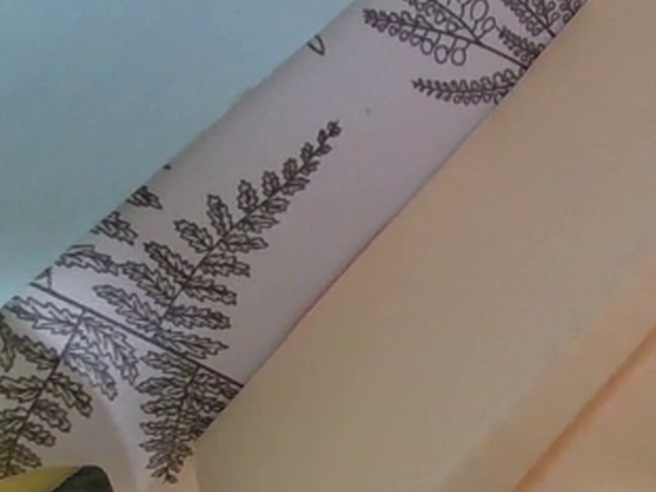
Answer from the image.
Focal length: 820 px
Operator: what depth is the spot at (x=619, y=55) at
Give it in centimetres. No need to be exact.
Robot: Approximately 9 centimetres
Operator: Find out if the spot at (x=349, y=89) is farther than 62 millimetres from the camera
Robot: Yes
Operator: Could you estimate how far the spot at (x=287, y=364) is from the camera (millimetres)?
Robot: Approximately 101 millimetres
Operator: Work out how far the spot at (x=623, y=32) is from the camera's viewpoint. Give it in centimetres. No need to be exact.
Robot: Approximately 9 centimetres
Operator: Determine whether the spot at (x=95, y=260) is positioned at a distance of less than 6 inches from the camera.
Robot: Yes
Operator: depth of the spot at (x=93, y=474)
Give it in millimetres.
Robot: Approximately 96 millimetres
